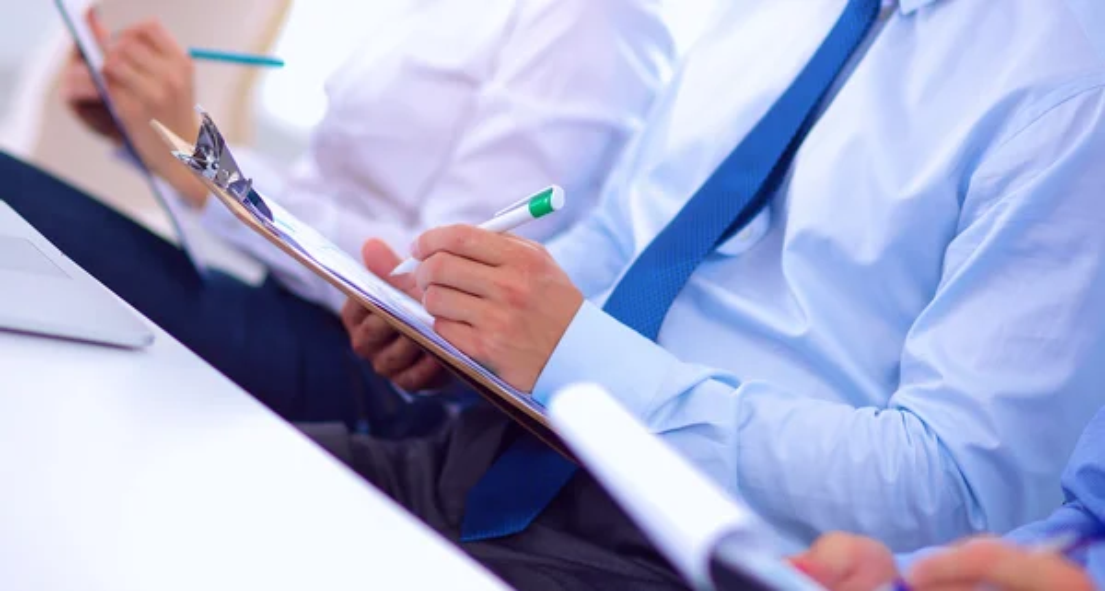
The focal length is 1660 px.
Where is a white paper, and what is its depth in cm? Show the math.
Location: (371, 286)
Edges: (253, 194), (544, 411)
Size in the image = √((544 − 253)² + (411 − 194)²) = 363 px
True size ≈ 21.7 cm
Distance from the camera = focal length × true size / size in the image = 1660 × 21.7 / 363 = 99.2 cm
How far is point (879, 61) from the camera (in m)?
1.17
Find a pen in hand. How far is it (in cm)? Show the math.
Location: (509, 220)
Edges: (391, 273), (562, 194)
Size in the image = √((562 − 391)² + (273 − 194)²) = 188 px
True size ≈ 11.4 cm
Distance from the camera = focal length × true size / size in the image = 1660 × 11.4 / 188 = 100.7 cm
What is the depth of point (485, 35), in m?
1.53
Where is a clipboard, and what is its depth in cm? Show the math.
Location: (343, 273)
Edges: (151, 122), (571, 457)
Size in the image = √((571 − 151)² + (457 − 122)²) = 537 px
True size ≈ 31.5 cm
Distance from the camera = focal length × true size / size in the image = 1660 × 31.5 / 537 = 97.4 cm
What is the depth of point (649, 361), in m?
1.06
